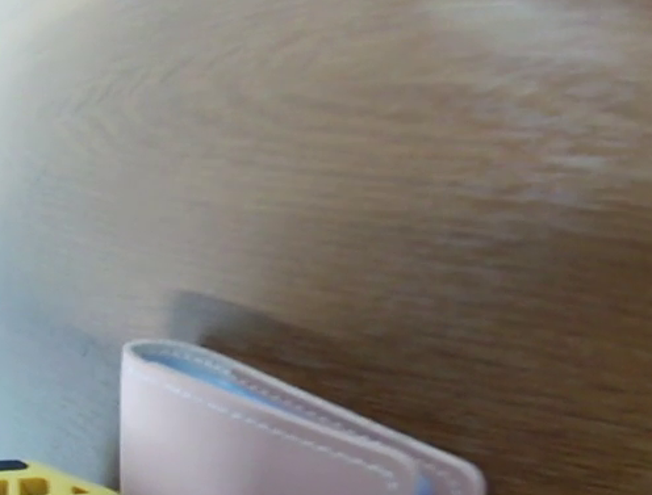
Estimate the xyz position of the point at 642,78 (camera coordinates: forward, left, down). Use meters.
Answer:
(0.074, -0.049, -0.029)

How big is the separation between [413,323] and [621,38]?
62 mm

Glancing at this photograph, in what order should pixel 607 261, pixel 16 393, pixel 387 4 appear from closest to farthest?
pixel 607 261
pixel 387 4
pixel 16 393

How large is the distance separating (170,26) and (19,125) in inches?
3.78

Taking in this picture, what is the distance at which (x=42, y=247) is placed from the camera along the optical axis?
0.172 m

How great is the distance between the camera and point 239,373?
109mm

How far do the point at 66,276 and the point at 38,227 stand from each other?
1.10 inches

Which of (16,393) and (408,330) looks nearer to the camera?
(408,330)

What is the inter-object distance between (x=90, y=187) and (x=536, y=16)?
12.9cm

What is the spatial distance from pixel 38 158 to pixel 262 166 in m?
0.110

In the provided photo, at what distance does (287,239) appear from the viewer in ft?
0.367

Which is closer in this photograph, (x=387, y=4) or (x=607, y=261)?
(x=607, y=261)

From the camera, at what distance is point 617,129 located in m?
0.077

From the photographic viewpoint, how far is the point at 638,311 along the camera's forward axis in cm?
7.4

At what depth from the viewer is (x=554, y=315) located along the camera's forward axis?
3.22 inches

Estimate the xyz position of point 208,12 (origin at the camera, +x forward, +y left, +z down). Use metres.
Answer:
(0.130, 0.030, -0.061)

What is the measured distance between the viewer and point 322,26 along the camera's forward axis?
4.29 inches

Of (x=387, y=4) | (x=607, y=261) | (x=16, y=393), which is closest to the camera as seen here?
(x=607, y=261)

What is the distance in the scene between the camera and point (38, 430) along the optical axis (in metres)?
0.176

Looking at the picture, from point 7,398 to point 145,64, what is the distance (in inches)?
5.70

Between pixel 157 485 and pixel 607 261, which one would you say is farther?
pixel 157 485

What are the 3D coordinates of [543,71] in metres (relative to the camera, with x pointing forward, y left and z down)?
(0.084, -0.035, -0.030)

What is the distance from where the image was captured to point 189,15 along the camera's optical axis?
5.25 inches
